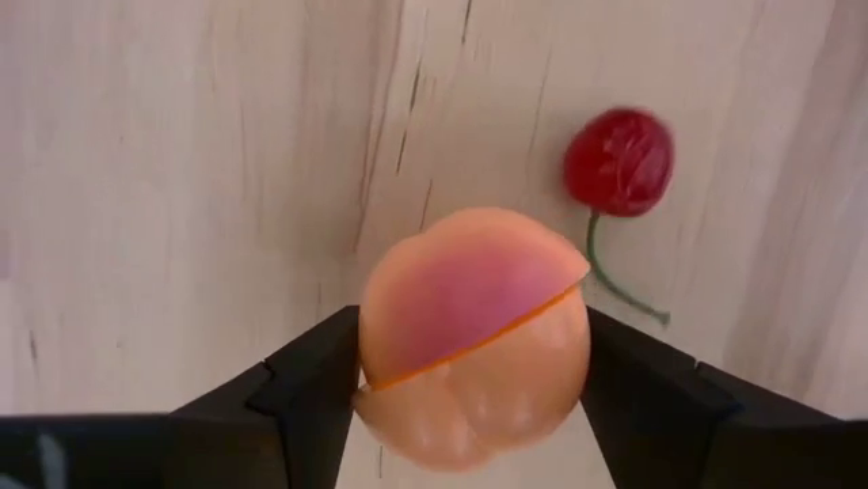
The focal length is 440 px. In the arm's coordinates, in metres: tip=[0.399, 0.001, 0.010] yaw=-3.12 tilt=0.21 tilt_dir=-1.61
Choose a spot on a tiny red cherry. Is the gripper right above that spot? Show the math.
Tiny red cherry: at (616, 160)
Where the gripper would land: (474, 322)
Gap right in the image ≈ 0.032 m
Gap up in the image ≈ 0.039 m
Image right, in the arm's axes = (cos(yaw), sin(yaw)) = (cos(-3.12), sin(-3.12)) = (-1.000, -0.022)
Image up, in the arm's axes = (-sin(yaw), cos(yaw)) = (0.022, -1.000)
Move = gap right · image right + gap up · image up = 0.032 · (-1.000, -0.022) + 0.039 · (0.022, -1.000) = (-0.031, -0.040) m
New position = tip + move = (0.399, 0.001) + (-0.031, -0.040) = (0.368, -0.039) m
Distance to move = √((-0.031)² + (-0.040)²) = 0.051 m
Lined up (within 0.02 m)? 0.051 ≥ 0.02, so no
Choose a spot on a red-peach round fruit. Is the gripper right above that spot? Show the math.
Red-peach round fruit: at (475, 326)
Where the gripper would land: (474, 322)
Gap right in the image ≈ -0.003 m
Gap up in the image ≈ 0.009 m
Image right, in the arm's axes = (cos(yaw), sin(yaw)) = (cos(-3.12), sin(-3.12)) = (-1.000, -0.022)
Image up, in the arm's axes = (-sin(yaw), cos(yaw)) = (0.022, -1.000)
Move = gap right · image right + gap up · image up = -0.003 · (-1.000, -0.022) + 0.009 · (0.022, -1.000) = (0.003, -0.009) m
New position = tip + move = (0.399, 0.001) + (0.003, -0.009) = (0.402, -0.008) m
Distance to move = √(0.003² + (-0.009)²) = 0.009 m
Lined up (within 0.02 m)? 0.009 < 0.02, so yes
